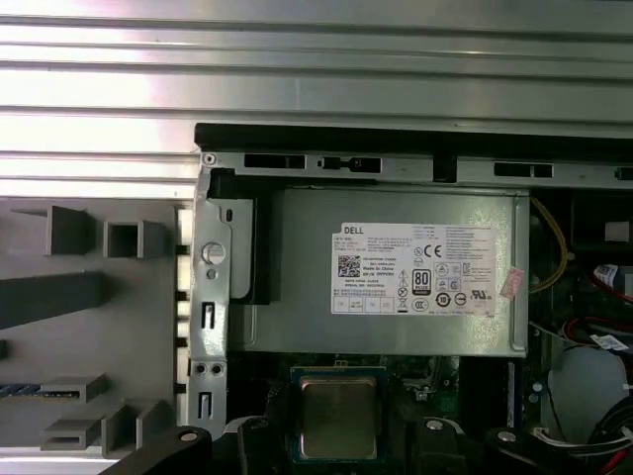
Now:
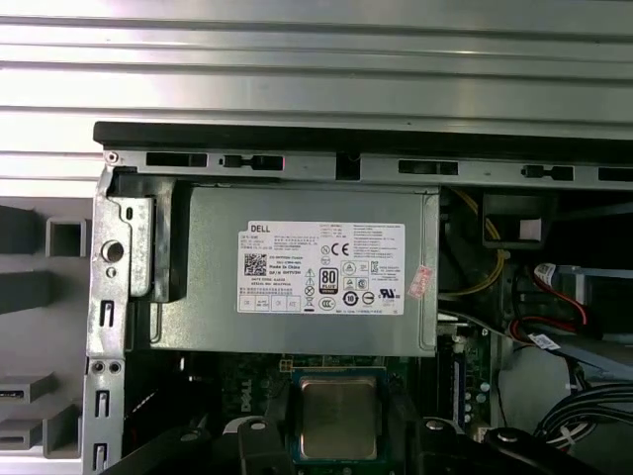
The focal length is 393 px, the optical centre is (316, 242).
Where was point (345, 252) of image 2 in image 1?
[438, 254]
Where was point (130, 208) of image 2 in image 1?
[230, 210]
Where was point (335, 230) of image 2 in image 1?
[428, 231]
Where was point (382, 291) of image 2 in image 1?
[474, 292]
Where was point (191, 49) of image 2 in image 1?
[240, 50]
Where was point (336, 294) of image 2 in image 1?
[429, 295]
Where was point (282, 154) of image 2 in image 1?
[380, 157]
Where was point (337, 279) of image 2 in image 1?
[430, 280]
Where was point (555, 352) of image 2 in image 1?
[618, 353]
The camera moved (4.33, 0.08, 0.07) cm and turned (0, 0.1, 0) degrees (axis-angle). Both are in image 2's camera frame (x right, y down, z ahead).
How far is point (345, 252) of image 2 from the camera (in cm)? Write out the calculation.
Match in image 1: (438, 254)
Lens distortion: small
With the camera's turn undone = (438, 254) rotated by (0, -0.1, 0) degrees = (437, 254)
Parallax in x = 437 - 345 = 92 px
Pixels from centre = 437 - 316 = 121 px
Depth = (focal length * move right - pixels from centre * move ahead) / parallax = (393 * 4.33 - 121 * 0.07) / 92 = (1701.69 - 8.47) / 92 = 1693.22 / 92 = 18.4 cm
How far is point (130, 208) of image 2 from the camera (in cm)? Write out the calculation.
Match in image 1: (230, 210)
Lens distortion: small
With the camera's turn undone = (230, 210) rotated by (0, -0.1, 0) degrees = (229, 210)
Parallax in x = 229 - 130 = 99 px
Pixels from centre = 229 - 316 = -87 px
Depth = (focal length * move right - pixels from centre * move ahead) / parallax = (393 * 4.33 - (-87) * 0.07) / 99 = (1701.69 - (-6.09)) / 99 = 1707.78 / 99 = 17.3 cm
